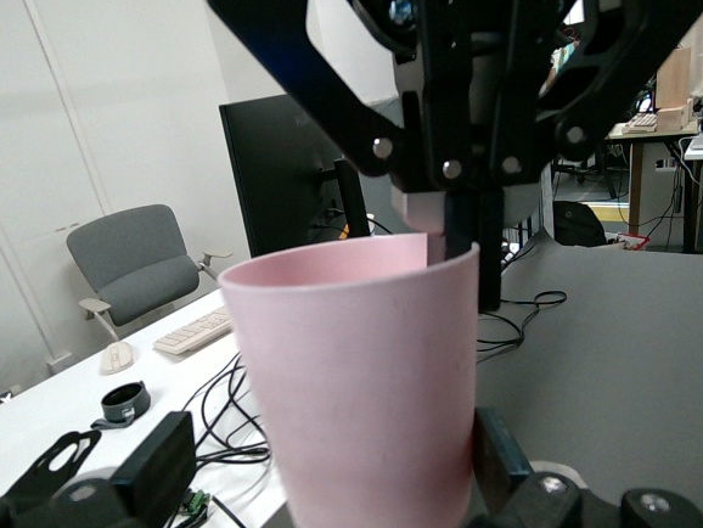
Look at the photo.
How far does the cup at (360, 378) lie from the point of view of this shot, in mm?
The camera sees the cup at (360, 378) at a depth of 111 mm.
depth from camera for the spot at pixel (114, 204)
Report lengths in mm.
The depth of the spot at pixel (114, 204) is 2135 mm.
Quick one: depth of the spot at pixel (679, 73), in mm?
The spot at pixel (679, 73) is at a depth of 2058 mm.
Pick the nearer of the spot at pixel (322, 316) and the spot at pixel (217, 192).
Between the spot at pixel (322, 316) and the spot at pixel (217, 192), the lens is nearest to the spot at pixel (322, 316).
